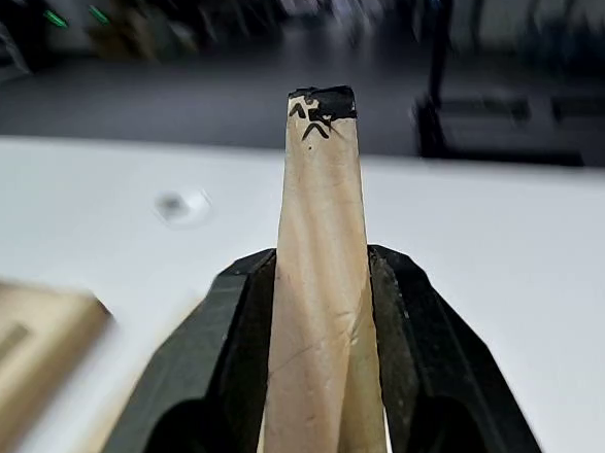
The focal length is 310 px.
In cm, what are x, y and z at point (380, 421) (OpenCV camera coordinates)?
(1.9, 4.7, 7.3)

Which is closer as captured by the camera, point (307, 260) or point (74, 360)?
point (307, 260)

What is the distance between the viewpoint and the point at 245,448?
0.197ft

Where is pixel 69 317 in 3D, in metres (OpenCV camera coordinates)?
(-0.159, 0.062, 0.215)

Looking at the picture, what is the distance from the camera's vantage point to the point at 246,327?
65 mm

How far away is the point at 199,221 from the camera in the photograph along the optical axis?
0.343m

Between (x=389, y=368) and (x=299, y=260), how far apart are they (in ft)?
0.128

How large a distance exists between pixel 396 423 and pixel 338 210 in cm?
5.8

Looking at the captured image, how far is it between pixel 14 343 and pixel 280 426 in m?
0.220

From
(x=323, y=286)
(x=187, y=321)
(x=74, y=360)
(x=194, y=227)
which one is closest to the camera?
(x=187, y=321)

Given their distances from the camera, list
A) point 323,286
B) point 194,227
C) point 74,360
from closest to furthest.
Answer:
point 323,286
point 74,360
point 194,227

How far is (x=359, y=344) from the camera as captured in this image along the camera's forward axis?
0.252ft

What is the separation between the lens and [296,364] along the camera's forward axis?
0.078 metres

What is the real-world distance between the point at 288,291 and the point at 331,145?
0.170 ft

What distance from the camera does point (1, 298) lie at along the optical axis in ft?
0.765

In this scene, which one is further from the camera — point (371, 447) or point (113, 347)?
point (113, 347)

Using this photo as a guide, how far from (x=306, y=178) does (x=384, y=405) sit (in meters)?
0.068

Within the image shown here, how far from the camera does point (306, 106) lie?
11.7 cm

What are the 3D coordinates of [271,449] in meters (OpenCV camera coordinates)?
(-0.008, 0.054, 0.074)

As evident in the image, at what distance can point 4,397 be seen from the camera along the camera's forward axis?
0.171 meters

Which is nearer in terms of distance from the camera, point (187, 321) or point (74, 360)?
point (187, 321)

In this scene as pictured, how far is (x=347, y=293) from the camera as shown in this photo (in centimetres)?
8.3

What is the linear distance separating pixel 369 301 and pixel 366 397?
0.076 ft
